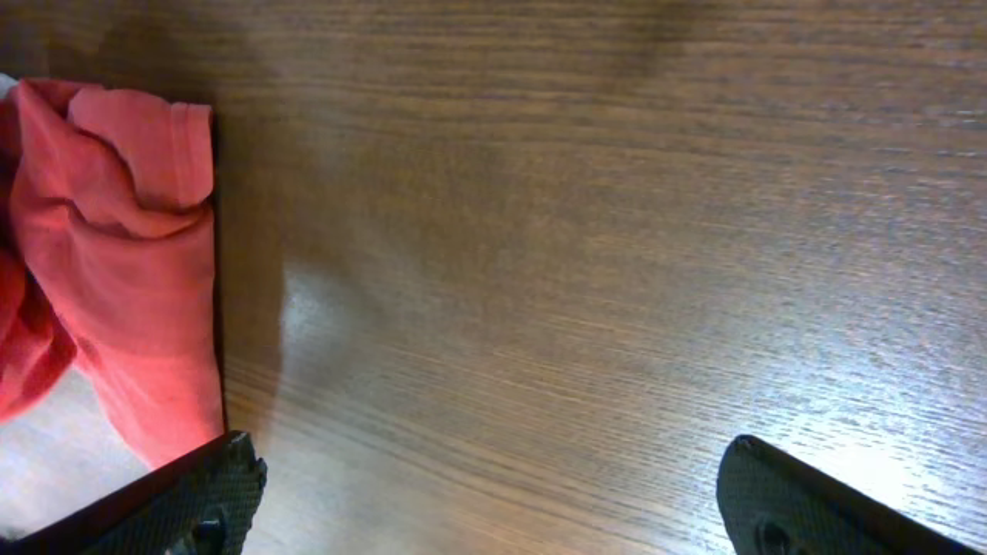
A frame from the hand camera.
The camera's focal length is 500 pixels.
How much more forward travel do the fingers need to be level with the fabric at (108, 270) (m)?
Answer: 0.14 meters
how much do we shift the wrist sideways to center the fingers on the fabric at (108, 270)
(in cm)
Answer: left: 18 centimeters
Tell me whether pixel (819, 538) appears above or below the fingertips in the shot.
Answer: below
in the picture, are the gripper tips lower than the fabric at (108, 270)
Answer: yes
